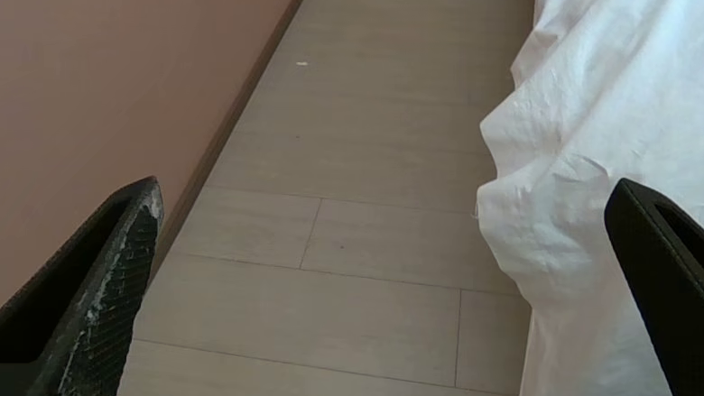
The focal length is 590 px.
the surface at (560, 14) depth estimate = 0.571 m
the surface at (205, 47) distance from lens = 1.185 m
the surface at (264, 271) distance to camera = 1.033 m
the surface at (449, 288) camera range = 1.007 m
the surface at (566, 140) distance from viewpoint = 0.481 m
the surface at (162, 142) camera distance = 1.045 m
the surface at (549, 367) depth estimate = 0.549 m
